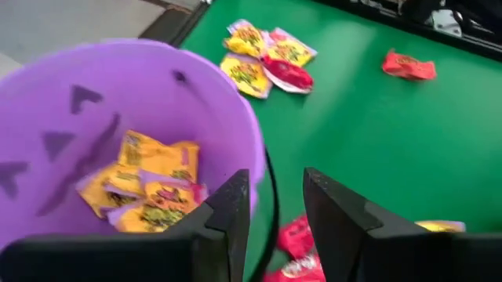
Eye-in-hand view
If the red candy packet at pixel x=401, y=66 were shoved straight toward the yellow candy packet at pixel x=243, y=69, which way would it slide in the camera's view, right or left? left
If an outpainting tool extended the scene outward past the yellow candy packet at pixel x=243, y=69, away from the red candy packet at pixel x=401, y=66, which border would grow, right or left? left
